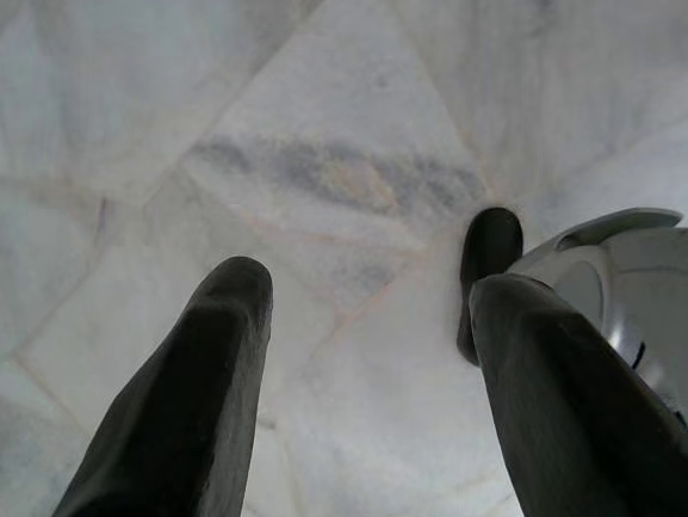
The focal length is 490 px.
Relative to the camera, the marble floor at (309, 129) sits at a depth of 627 millimetres.
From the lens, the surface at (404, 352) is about 628 millimetres away.
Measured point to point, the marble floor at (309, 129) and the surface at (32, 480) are 645 millimetres apart.
